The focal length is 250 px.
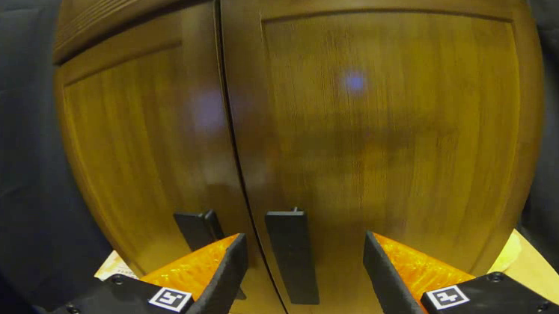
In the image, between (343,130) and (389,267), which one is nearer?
(389,267)

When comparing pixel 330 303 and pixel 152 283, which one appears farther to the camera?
pixel 330 303

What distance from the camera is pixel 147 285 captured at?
0.074m

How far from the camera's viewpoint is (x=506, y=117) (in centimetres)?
12.5

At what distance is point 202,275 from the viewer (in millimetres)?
99

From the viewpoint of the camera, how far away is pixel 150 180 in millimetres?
225

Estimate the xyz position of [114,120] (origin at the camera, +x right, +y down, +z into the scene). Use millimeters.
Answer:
(-174, -38, 206)

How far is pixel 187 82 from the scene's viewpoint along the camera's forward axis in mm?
177

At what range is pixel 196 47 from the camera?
0.164 meters

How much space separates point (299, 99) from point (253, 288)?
265mm

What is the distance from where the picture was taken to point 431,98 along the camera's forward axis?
136mm

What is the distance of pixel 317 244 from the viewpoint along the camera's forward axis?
0.679 ft

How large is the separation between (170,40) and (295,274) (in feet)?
0.847

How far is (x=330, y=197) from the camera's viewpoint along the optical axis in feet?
0.598

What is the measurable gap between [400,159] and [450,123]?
0.048 m

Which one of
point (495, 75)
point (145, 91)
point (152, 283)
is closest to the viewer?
point (152, 283)

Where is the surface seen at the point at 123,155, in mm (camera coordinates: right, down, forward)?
(-169, 2, 220)

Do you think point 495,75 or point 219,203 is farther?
point 219,203

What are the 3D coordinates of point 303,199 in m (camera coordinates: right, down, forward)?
(0.019, 0.039, 0.188)

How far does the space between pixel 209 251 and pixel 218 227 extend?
0.085 metres

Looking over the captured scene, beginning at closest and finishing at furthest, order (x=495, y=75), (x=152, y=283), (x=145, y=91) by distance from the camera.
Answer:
1. (x=152, y=283)
2. (x=495, y=75)
3. (x=145, y=91)

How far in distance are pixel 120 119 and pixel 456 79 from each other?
29.8cm

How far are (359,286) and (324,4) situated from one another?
1.002 ft
